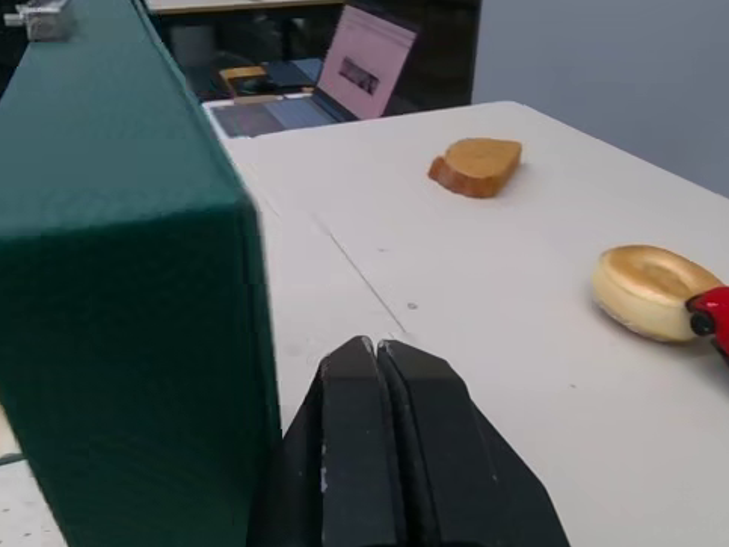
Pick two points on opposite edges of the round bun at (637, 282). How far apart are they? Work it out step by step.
True size ≈ 6.3 cm
Edges: (599, 263), (683, 306)
Apparent size = √((683 − 599)² + (306 − 263)²) = 94 px
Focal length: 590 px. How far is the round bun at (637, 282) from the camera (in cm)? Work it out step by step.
Distance from the camera = focal length × true size / apparent size = 590 × 6.3 / 94 = 39.5 cm
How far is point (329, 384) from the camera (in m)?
0.08
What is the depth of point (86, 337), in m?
0.07
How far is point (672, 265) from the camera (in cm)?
40.2
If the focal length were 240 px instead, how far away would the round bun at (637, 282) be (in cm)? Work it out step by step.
Distance from the camera = focal length × true size / apparent size = 240 × 6.3 / 94 = 16.1 cm
